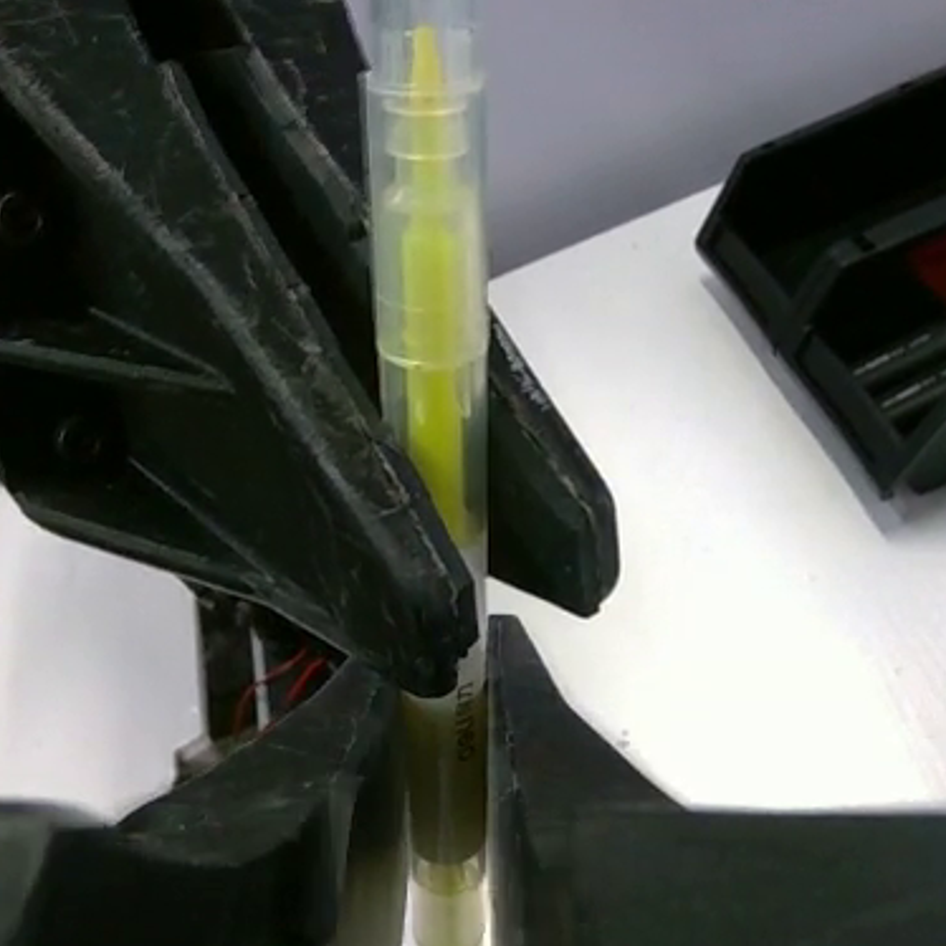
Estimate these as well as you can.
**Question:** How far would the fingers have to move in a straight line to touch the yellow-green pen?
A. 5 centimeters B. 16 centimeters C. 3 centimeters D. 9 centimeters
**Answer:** D.

